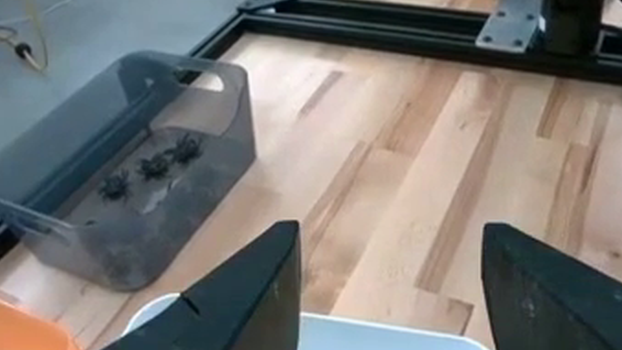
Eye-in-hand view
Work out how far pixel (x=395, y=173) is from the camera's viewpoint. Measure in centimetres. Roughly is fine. 49
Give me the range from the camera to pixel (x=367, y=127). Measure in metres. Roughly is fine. 0.55
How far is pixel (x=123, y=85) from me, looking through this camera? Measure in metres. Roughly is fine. 0.56
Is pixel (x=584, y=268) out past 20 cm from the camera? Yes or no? No.
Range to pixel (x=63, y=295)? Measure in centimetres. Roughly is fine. 45
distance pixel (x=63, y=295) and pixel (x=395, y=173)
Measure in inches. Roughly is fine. 11
